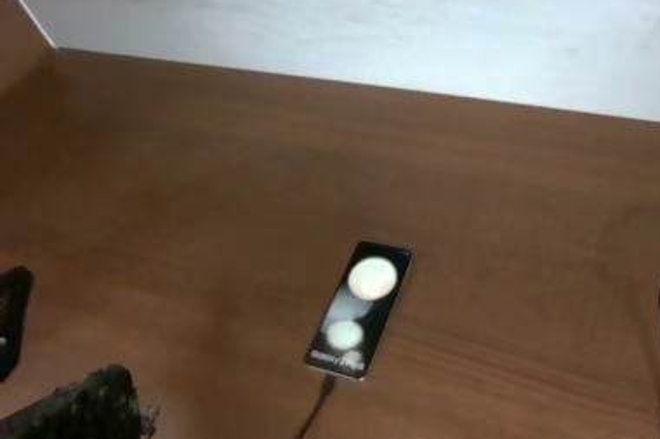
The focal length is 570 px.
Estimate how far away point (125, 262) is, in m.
0.711
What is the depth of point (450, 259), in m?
0.661
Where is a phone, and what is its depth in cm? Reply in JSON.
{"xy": [353, 323], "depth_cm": 61.4}
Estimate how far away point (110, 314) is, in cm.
66.1
